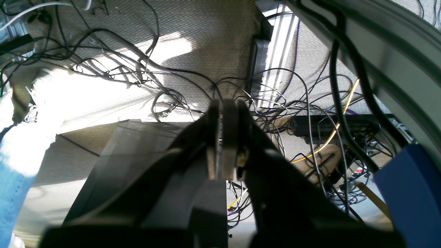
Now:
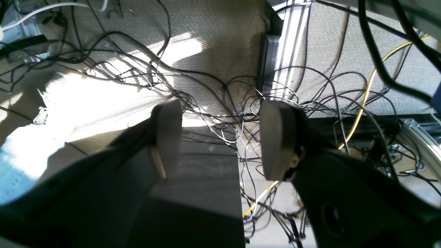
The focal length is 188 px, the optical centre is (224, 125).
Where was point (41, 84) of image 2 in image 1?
[28, 81]
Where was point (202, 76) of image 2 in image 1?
[192, 75]
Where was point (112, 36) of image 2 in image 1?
[98, 33]
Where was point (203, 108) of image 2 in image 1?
[193, 105]
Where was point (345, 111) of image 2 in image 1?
[330, 110]
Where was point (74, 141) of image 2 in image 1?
[65, 133]
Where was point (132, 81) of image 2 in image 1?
[121, 78]
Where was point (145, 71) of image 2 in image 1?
[134, 68]
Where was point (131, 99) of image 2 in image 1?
[121, 95]
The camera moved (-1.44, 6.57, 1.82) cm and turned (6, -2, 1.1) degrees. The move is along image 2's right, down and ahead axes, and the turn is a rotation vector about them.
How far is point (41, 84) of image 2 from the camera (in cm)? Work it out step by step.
In image 1: (28, 81)
Lens distortion: too large to triangulate
Depth ≈ 63.2 cm
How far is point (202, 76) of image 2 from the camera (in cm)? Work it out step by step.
In image 1: (192, 75)
Lens distortion: small
With the camera's turn undone = (192, 75) rotated by (-6, 2, -1.1) degrees = (199, 96)
Shift in y = 96 - 76 = 20 px
Pixels from centre = 96 - 125 = -29 px
Depth = (focal length × move down - pixels from centre × move ahead) / shift = (188 × 6.57 - (-29) × 1.82) / 20 = (1235.16 - (-52.78)) / 20 = 1287.94 / 20 = 64.4 cm
